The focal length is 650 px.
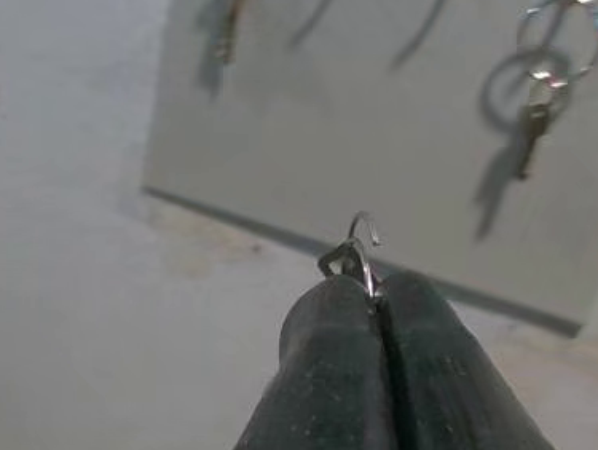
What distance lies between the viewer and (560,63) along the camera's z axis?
31.5cm

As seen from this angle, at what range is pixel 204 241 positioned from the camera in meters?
0.399

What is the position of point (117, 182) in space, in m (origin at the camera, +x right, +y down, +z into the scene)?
(-0.115, -0.026, 0.415)

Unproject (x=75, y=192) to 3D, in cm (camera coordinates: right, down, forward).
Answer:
(-14.6, -2.1, 42.7)

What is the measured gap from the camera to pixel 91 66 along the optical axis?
1.347ft

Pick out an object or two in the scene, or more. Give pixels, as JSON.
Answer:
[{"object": "small metal key ring", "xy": [358, 246]}]

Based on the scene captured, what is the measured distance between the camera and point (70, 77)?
1.367ft

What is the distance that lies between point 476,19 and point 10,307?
36.0 cm

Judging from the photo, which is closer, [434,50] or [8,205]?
[434,50]

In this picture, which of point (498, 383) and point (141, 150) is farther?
point (141, 150)

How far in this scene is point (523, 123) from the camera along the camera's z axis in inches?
12.78

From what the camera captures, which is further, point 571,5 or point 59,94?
point 59,94

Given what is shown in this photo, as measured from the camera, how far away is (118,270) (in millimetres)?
424

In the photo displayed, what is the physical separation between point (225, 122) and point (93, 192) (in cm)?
10.7

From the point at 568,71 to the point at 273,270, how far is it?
19.2 cm

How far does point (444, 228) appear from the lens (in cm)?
34.6

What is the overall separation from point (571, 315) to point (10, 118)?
370 millimetres

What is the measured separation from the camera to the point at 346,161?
0.359 m
